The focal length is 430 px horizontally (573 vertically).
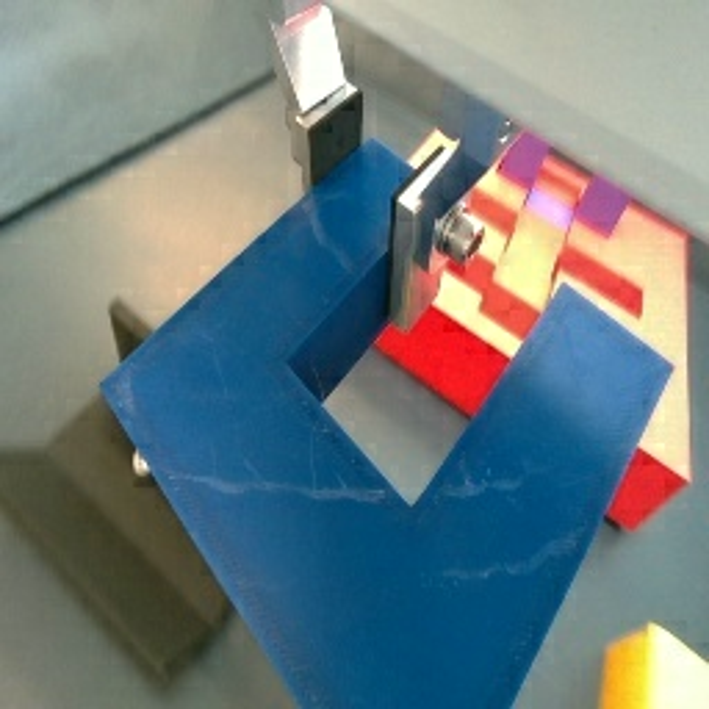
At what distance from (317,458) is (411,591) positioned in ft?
0.096

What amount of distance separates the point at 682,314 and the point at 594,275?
6.6 cm

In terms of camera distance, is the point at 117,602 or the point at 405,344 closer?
the point at 117,602

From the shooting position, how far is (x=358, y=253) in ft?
0.410

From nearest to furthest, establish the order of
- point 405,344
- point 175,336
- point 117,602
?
point 175,336 → point 117,602 → point 405,344

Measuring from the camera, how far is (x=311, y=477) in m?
0.096

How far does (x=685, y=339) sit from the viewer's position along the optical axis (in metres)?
0.305

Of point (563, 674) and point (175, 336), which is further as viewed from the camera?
point (563, 674)

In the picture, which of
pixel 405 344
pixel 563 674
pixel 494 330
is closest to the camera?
pixel 563 674

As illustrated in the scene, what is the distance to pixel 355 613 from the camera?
0.278ft

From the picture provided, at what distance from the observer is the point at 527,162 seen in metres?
0.365

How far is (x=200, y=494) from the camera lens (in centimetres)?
9.5

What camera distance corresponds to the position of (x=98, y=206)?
0.341 metres

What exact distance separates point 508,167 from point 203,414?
350mm

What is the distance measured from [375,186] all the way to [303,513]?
0.081m

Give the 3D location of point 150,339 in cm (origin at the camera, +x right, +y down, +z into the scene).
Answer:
(-5.2, -0.3, 11.4)

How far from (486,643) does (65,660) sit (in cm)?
19.5

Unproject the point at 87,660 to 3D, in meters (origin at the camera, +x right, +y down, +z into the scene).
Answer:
(-0.116, 0.102, 0.191)

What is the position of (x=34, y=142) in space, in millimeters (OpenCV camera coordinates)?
(-237, -121, 325)

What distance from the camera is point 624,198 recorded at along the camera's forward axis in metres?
0.339

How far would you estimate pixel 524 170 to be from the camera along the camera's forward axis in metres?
0.369

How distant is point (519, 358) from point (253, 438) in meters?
0.068

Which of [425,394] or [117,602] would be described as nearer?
[117,602]
